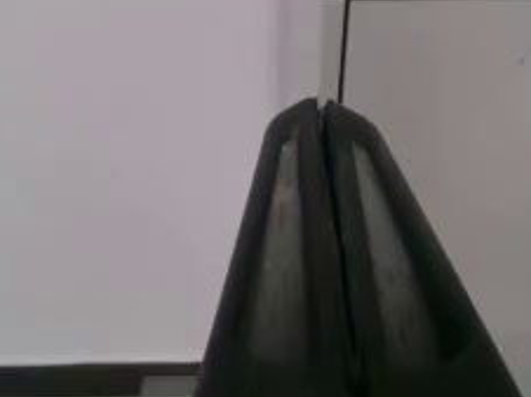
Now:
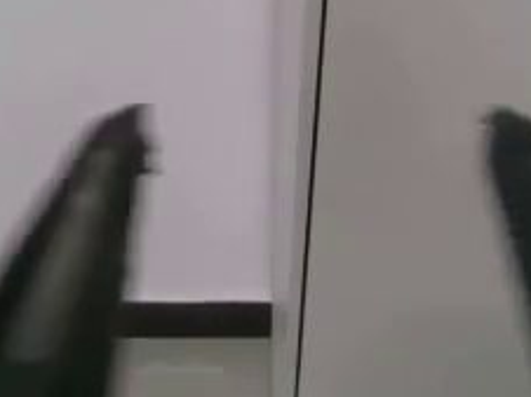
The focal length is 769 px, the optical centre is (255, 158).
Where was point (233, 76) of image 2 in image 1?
[241, 149]
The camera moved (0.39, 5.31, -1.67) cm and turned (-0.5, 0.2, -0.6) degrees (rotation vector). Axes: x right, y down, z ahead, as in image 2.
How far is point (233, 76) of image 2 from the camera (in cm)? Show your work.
In image 1: (241, 149)
Lens distortion: small
Without the rotation = (241, 149) rotated by (0.5, -0.2, 0.6) degrees = (238, 142)
Disparity in y = 142 - 76 = 66 px
Pixels from centre = 142 - 158 = -16 px
Depth = (focal length × move down - pixels from centre × move ahead) / disparity = (769 × 5.31 - (-16) × (-1.67)) / 66 = (4083.39 - 26.72) / 66 = 4056.67 / 66 = 61.5 cm
